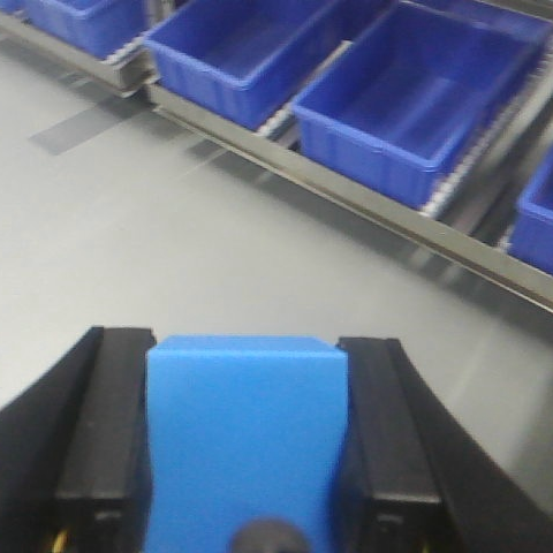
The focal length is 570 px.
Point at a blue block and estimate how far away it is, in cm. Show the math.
Pixel: (248, 409)
Endpoints: (150, 443), (340, 447)
Size in pixels = √((340 - 150)² + (447 - 443)²) = 190 px
True size ≈ 3.6 cm
Depth = focal length · true size / size in pixels = 570 · 3.6 / 190 = 10.8 cm
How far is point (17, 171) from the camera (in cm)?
166.7
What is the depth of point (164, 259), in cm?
145.3
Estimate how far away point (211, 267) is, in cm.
144.0
